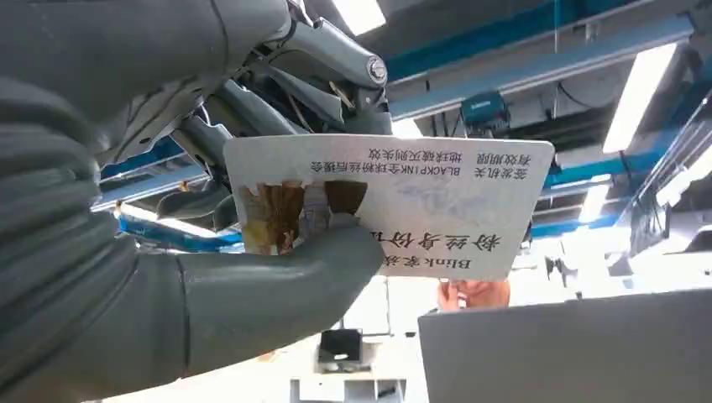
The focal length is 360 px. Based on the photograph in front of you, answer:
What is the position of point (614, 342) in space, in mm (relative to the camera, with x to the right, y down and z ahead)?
(204, 110, 293)

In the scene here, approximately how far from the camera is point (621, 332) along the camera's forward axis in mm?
293

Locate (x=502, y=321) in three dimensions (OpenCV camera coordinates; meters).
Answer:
(0.124, 0.102, 0.323)

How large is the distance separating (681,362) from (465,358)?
6.38 inches

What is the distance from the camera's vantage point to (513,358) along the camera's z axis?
315 millimetres

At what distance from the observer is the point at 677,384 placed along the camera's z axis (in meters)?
0.28

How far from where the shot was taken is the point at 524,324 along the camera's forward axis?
0.32 metres

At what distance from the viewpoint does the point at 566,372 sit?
0.985 feet

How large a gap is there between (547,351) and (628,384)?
61 millimetres

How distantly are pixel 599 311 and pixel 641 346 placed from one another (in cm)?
3.7

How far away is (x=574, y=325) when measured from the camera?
304mm

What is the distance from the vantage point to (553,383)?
0.30 meters

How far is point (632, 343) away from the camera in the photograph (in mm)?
289

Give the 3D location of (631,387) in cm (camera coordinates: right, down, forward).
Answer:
(21.2, 14.3, 28.4)

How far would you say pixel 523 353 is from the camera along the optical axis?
31.3cm
